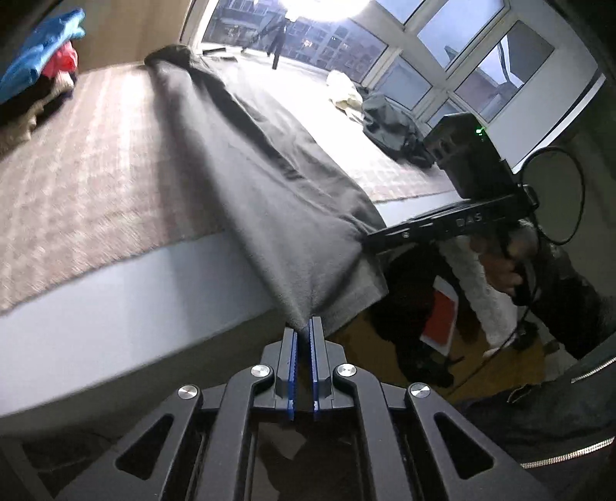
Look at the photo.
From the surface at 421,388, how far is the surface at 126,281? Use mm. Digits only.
193

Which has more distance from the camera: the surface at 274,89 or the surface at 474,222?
surface at 274,89

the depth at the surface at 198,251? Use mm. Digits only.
176

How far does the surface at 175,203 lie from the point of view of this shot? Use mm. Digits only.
186

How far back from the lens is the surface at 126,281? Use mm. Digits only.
141

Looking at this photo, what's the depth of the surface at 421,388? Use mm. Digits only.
66

